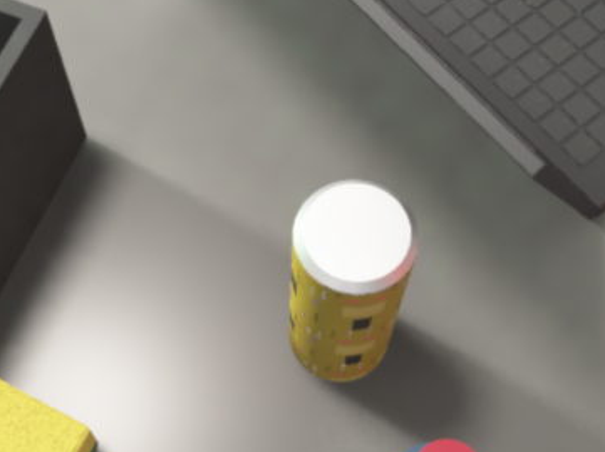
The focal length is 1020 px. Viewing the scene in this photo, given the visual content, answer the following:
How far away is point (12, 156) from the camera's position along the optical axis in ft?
1.673

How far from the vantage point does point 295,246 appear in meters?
0.429

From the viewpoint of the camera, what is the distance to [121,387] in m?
0.535

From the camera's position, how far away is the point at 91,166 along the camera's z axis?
23.23 inches
